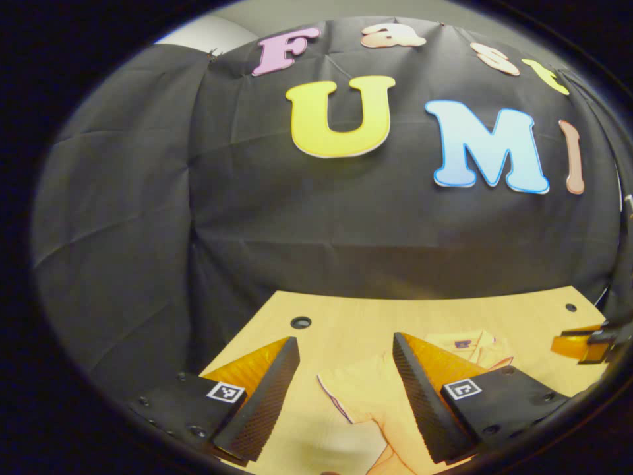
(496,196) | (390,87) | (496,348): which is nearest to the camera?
(496,348)

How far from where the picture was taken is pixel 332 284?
0.653 metres

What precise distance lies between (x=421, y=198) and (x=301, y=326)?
509mm

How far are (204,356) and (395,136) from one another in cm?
130.1

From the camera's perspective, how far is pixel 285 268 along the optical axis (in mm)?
700

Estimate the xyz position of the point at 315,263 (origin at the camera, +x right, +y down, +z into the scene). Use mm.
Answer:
(-4, 93, 660)

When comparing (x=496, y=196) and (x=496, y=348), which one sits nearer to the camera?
(x=496, y=348)

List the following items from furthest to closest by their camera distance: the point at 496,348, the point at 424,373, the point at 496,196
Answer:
the point at 496,196 → the point at 496,348 → the point at 424,373

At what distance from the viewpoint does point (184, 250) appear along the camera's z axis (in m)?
0.798

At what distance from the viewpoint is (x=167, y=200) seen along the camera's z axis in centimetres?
72.0

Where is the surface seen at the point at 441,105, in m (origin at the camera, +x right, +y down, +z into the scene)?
(0.368, -0.478, 0.446)

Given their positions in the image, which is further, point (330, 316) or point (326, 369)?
point (330, 316)

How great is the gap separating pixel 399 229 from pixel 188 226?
85.5 centimetres

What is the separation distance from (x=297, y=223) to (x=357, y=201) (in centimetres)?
20.3

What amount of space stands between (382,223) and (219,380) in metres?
0.564

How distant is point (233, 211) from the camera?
2.428 feet

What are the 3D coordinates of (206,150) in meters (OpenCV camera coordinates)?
(-0.497, -0.429, 0.762)

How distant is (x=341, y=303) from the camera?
1.960ft

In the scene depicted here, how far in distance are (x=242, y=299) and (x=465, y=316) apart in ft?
2.647

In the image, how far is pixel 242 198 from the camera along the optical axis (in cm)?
71.8

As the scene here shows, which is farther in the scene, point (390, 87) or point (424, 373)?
point (390, 87)

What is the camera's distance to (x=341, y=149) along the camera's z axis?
58.8cm

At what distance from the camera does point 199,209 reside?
31.61 inches
